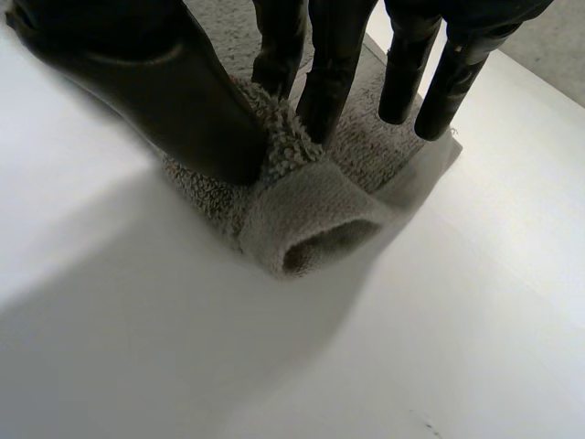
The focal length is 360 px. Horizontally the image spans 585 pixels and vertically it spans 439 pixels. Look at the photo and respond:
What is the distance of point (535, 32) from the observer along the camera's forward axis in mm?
551

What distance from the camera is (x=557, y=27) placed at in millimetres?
536

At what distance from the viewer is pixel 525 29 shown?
55.6cm

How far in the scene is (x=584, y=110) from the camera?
53.5 centimetres

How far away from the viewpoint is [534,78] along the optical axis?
0.549m

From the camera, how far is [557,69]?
0.559 m

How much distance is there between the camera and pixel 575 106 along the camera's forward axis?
0.534 meters

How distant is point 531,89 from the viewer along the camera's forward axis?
1.651 ft
